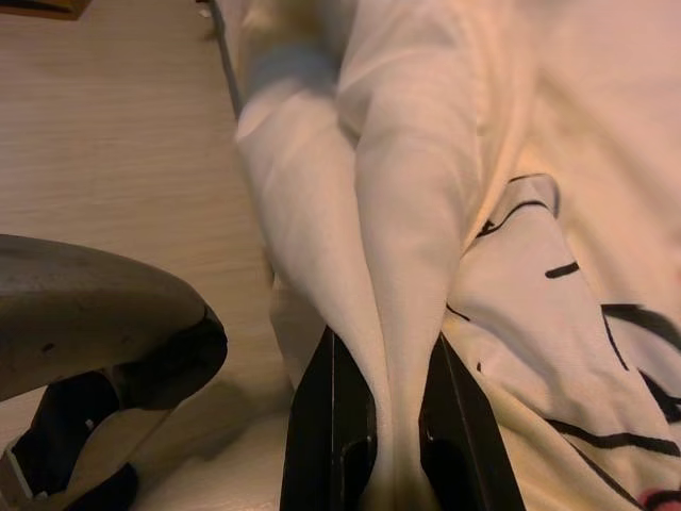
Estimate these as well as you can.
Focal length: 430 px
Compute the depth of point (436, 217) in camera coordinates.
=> About 8.5cm.
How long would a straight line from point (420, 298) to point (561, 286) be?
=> About 5.0cm.
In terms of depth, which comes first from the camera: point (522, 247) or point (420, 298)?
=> Point (420, 298).
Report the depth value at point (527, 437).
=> About 8.7cm.
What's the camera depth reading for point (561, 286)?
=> About 10.6cm.
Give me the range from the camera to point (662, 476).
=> About 8.6cm.
